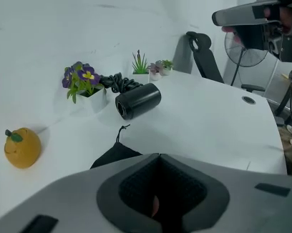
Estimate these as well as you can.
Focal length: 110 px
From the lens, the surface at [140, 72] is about 40 cm away.
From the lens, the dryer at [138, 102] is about 27 cm away.
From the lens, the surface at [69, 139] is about 26 cm away.
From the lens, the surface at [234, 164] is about 18 cm away.
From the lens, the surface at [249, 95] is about 37 cm away.
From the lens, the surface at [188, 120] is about 29 cm away.
